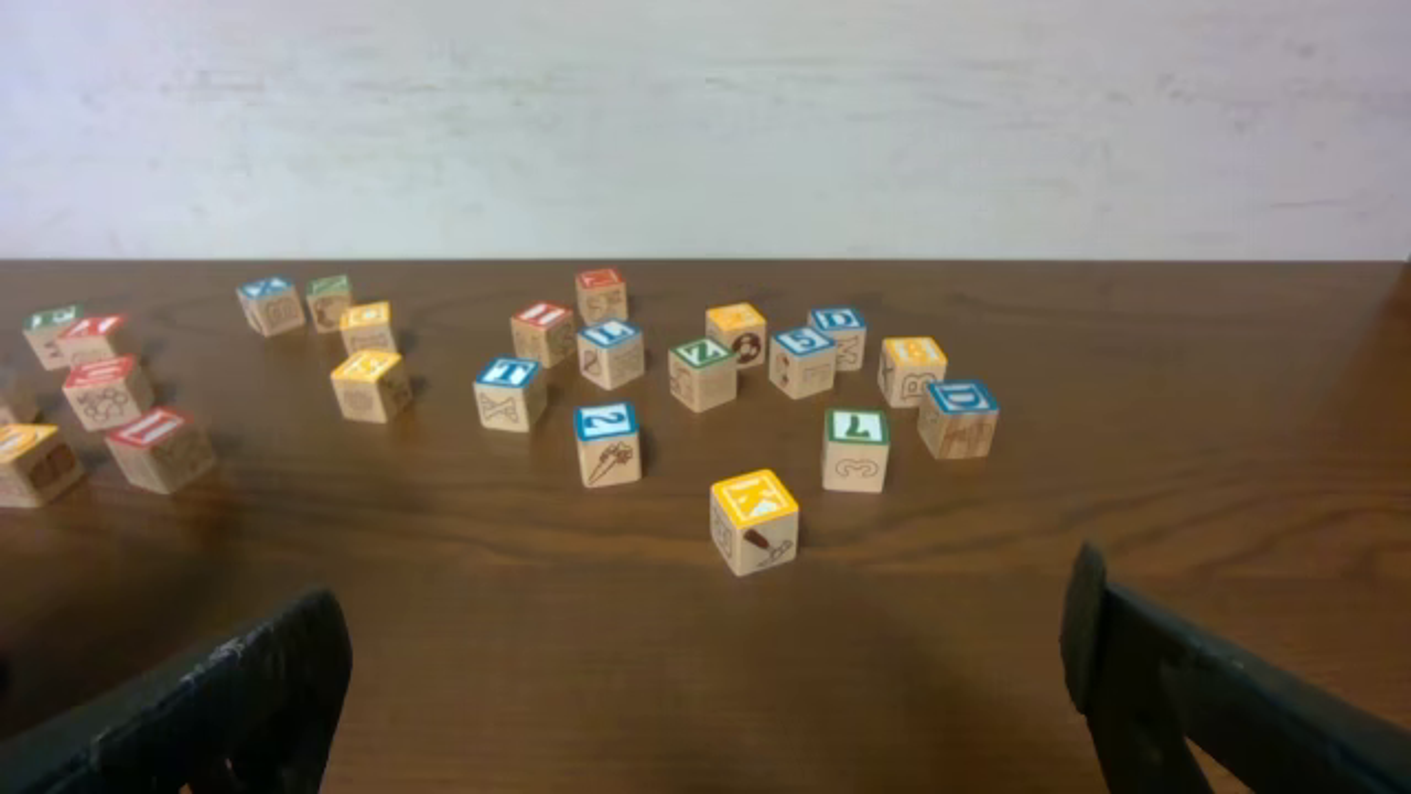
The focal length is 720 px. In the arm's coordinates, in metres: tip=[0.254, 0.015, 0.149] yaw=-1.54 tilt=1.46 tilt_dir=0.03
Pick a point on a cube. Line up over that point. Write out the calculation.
Cube: pixel (752, 503)
Spot straight below the gripper: below the picture
Offset right in the picture ≈ 0.018 m
Offset up in the picture ≈ 0.179 m
Picture right, in the arm's axes = (cos(yaw), sin(yaw)) = (cos(-1.54), sin(-1.54)) = (0.031, -1.000)
Picture up, in the arm's axes = (-sin(yaw), cos(yaw)) = (1.000, 0.031)
Move = offset right * picture right + offset up * picture up = 0.018 * (0.031, -1.000) + 0.179 * (1.000, 0.031) = (0.180, -0.012) m
Target = tip + move = (0.254, 0.015) + (0.180, -0.012) = (0.434, 0.003) m
Length of the move = sqrt(0.180^2 + (-0.012)^2) = 0.180 m
Lined up to begin with (within 0.02 m)? 0.180 >= 0.02, so no
